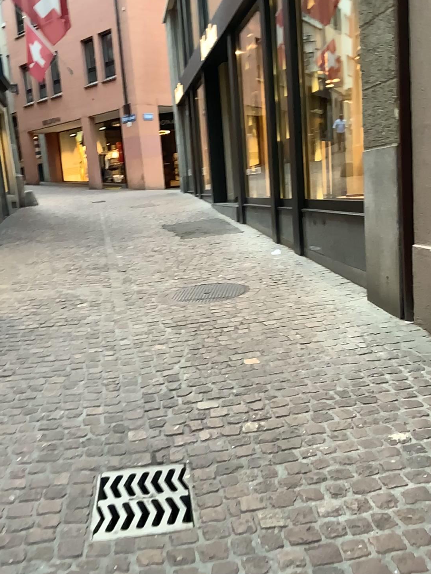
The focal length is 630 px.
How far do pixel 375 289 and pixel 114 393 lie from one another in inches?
85.4

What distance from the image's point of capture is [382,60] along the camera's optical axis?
167 inches

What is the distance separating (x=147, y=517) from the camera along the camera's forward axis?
2287mm

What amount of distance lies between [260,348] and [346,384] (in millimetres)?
781

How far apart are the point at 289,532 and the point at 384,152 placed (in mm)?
3004

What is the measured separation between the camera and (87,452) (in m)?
2.81

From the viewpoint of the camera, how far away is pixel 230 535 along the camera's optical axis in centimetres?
212

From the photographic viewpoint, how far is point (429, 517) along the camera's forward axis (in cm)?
210

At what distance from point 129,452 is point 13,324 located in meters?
2.44

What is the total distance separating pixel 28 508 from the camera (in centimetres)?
237

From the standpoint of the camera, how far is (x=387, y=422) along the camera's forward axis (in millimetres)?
2819

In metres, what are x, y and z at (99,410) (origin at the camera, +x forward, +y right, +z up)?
(3.24, -0.60, -0.64)

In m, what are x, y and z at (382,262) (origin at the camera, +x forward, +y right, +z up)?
(4.47, 1.16, 0.17)

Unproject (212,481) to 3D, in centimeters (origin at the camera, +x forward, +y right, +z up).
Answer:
(249, -1, -77)

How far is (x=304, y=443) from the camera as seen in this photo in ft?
8.89

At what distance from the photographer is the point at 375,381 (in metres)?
3.29
